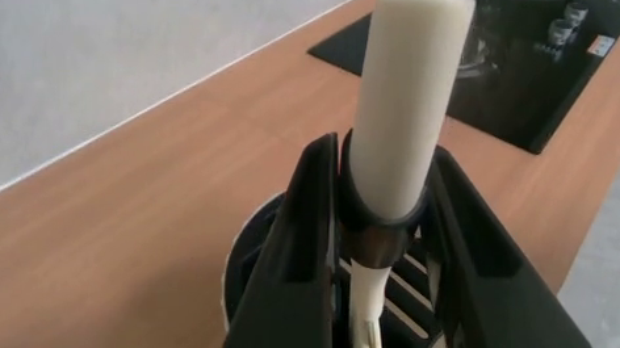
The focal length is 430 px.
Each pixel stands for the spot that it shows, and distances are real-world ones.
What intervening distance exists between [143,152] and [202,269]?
0.216 metres

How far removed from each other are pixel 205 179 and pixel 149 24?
0.238 m

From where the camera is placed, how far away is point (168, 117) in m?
0.637

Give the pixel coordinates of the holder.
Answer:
(252,281)

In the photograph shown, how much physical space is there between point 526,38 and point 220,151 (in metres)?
0.552

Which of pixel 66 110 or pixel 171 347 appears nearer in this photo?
pixel 171 347

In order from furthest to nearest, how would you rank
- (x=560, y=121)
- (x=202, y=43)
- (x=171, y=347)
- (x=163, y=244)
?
1. (x=202, y=43)
2. (x=560, y=121)
3. (x=163, y=244)
4. (x=171, y=347)

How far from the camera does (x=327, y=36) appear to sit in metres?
0.796

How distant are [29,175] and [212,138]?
229 millimetres

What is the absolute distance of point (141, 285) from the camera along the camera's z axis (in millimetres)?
442

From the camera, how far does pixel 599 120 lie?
575mm

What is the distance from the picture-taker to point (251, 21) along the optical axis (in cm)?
74.0

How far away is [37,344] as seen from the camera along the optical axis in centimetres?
40.4

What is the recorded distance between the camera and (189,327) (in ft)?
1.337

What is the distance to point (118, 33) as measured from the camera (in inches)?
22.79

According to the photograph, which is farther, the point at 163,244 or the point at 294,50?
the point at 294,50

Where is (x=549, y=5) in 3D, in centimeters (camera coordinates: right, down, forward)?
(45.7, -32.2, 77.5)

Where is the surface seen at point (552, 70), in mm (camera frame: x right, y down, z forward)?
(386, -166, 648)

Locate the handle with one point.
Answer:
(413, 87)
